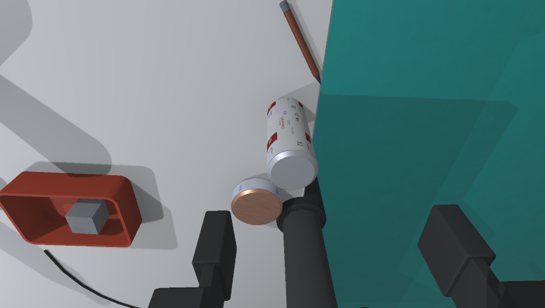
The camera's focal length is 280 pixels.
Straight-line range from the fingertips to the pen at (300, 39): 271 mm.
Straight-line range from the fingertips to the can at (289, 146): 171 mm.
